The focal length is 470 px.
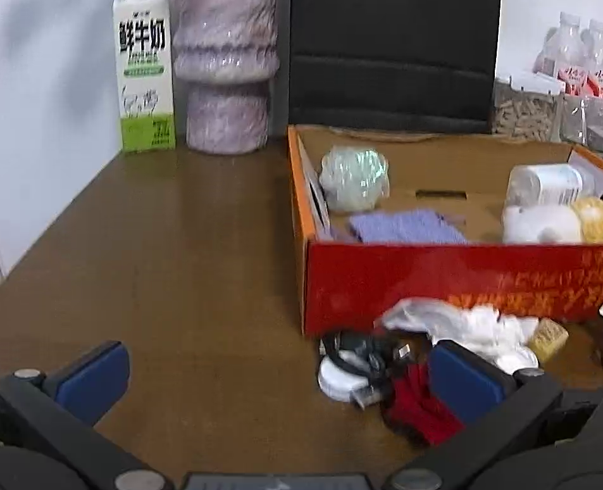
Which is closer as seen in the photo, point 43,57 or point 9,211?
point 43,57

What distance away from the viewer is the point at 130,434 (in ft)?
0.73

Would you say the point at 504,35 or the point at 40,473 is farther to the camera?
the point at 504,35

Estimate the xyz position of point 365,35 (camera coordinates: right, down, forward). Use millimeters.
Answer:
(78, -249, 522)

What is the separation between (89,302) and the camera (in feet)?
1.05

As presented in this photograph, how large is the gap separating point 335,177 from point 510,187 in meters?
0.17

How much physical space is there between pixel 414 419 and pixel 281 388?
8.0 centimetres

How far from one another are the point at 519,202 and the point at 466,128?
19.3 centimetres

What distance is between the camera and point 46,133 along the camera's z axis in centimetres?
69.0

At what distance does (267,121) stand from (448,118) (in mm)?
239

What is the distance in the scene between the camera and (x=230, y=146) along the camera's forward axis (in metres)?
0.59

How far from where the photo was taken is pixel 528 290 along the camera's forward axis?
0.929 ft

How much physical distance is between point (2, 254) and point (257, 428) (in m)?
0.81

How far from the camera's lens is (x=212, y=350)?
28.6 cm

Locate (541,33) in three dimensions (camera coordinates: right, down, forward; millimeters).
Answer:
(376, -321, 608)

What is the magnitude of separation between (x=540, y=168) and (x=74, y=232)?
1.456 ft

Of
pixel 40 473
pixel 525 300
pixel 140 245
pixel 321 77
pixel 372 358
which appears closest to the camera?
pixel 40 473

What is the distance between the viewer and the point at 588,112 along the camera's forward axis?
574mm

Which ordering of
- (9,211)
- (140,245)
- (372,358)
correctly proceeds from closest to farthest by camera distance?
(372,358) → (140,245) → (9,211)

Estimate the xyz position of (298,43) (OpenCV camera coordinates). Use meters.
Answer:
(-0.001, -0.239, 0.526)

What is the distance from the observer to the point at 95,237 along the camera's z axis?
0.40m

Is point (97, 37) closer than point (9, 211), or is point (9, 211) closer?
point (97, 37)

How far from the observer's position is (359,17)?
0.51 metres
